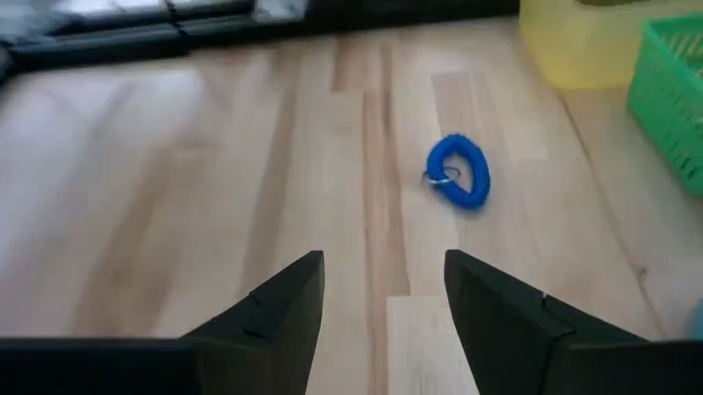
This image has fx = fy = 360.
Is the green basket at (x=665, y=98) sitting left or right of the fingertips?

Right.

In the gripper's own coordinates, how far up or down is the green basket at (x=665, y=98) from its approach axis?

4.1 cm up.

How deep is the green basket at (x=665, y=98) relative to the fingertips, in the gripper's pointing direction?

12.5 cm.

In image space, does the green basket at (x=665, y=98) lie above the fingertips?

Yes.

